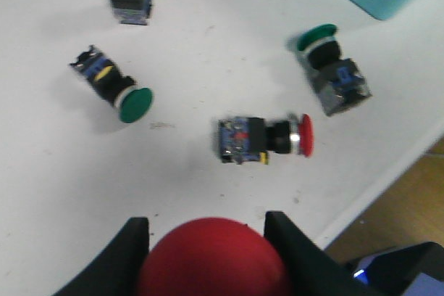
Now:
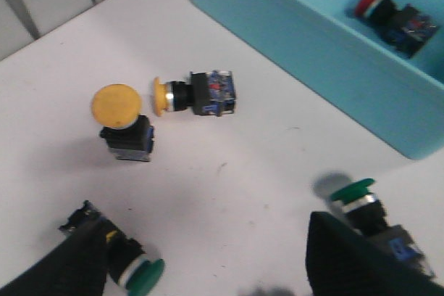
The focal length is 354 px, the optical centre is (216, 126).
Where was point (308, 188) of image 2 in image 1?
[282, 45]
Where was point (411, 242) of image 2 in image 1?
[356, 71]
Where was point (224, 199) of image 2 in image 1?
[208, 53]
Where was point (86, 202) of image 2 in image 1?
[92, 45]
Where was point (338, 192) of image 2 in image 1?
[303, 37]
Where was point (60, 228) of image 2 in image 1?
[70, 64]
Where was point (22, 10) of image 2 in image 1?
out of view
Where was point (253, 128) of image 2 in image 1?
out of view
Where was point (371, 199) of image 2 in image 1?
[329, 39]
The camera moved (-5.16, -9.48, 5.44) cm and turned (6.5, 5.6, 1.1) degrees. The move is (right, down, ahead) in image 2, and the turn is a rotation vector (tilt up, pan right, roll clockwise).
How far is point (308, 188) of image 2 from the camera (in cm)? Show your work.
In image 1: (282, 45)
Lens distortion: small
Without the rotation = (282, 45) rotated by (-6.5, -5.6, -1.1) degrees = (245, 86)
Parallax in y = 86 - 188 = -102 px
Pixels from centre = 86 - 126 = -40 px
Depth = (focal length * move down - pixels from centre * move ahead) / parallax = (354 * (-9.48) - (-40) * 5.44) / (-102) = (-3355.92 - (-217.6)) / (-102) = -3138.32 / (-102) = 30.8 cm
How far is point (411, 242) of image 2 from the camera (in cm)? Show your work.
In image 1: (356, 71)
Lens distortion: small
Without the rotation = (356, 71) rotated by (-6.5, -5.6, -1.1) degrees = (315, 110)
Parallax in y = 110 - 242 = -132 px
Pixels from centre = 110 - 126 = -16 px
Depth = (focal length * move down - pixels from centre * move ahead) / parallax = (354 * (-9.48) - (-16) * 5.44) / (-132) = (-3355.92 - (-87.04)) / (-132) = -3268.88 / (-132) = 24.8 cm
